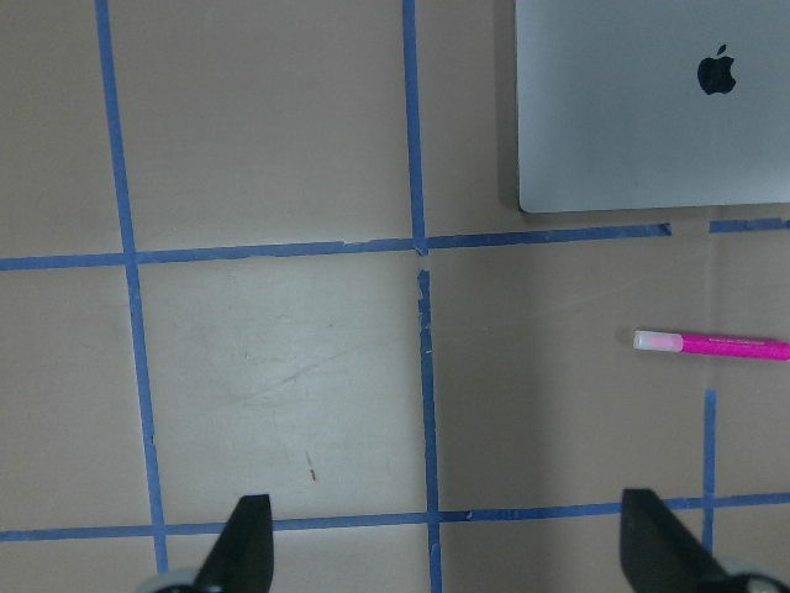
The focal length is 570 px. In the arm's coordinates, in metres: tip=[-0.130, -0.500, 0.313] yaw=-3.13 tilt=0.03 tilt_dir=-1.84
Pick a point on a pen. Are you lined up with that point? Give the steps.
Pen: at (646, 340)
Where the gripper would land: (413, 334)
Error right in the image: about 0.193 m
Error up in the image: about -0.007 m
Image right, in the arm's axes = (cos(yaw), sin(yaw)) = (cos(-3.13), sin(-3.13)) = (-1.000, -0.012)
Image up, in the arm's axes = (-sin(yaw), cos(yaw)) = (0.012, -1.000)
Move = error right * image right + error up * image up = 0.193 * (-1.000, -0.012) + (-0.007) * (0.012, -1.000) = (-0.193, 0.005) m
Goal = tip + move = (-0.130, -0.500) + (-0.193, 0.005) = (-0.323, -0.495) m
Distance to move = sqrt((-0.193)^2 + 0.005^2) = 0.193 m
Lined up (within 0.02 m)? 0.193 >= 0.02, so no
